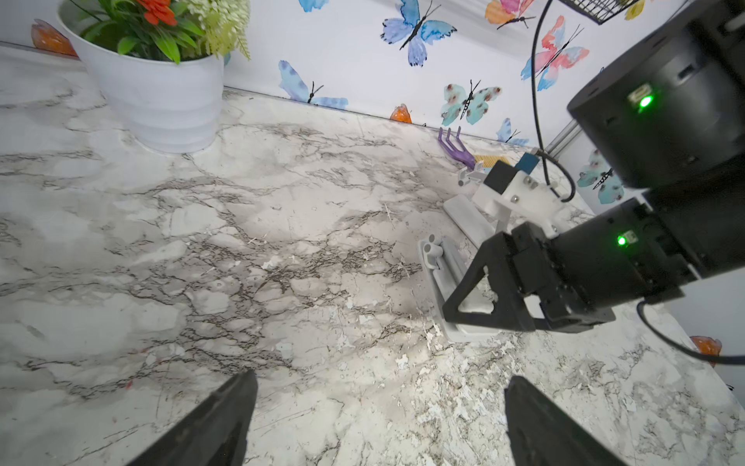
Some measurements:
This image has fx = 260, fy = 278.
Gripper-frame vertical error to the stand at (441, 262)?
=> Down by 4.5 cm
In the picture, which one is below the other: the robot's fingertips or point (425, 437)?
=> Point (425, 437)
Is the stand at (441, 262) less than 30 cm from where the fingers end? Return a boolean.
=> True
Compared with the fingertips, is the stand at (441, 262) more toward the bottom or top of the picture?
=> Top
